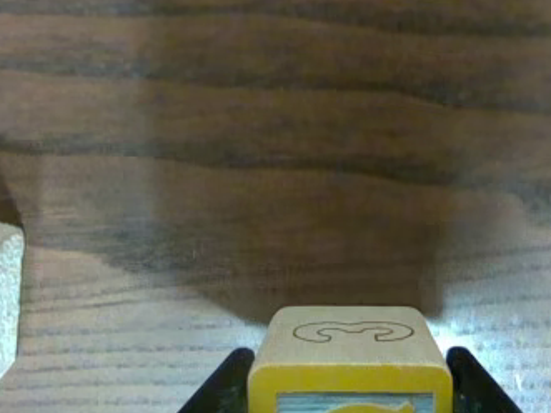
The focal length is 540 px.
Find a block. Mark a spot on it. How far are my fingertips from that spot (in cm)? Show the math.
Where the fingertips would meet: pixel (334, 382), depth ~ 9.5 cm
Block: pixel (348, 378), depth ~ 7.6 cm
Ahead = object depth - fingertip depth = 7.6 - 9.5 = -1.9 cm
Right of the fingertips ~ 0.2 cm
Down from the fingertips ~ -0.7 cm
Straight-line distance = sqrt(ahead**2 + right**2 + down**2) = sqrt((-1.9)**2 + 0.2**2 + (-0.7)**2) = 2.0 cm
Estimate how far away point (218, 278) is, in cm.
10.5
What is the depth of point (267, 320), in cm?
10.7
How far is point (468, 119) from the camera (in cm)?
9.7
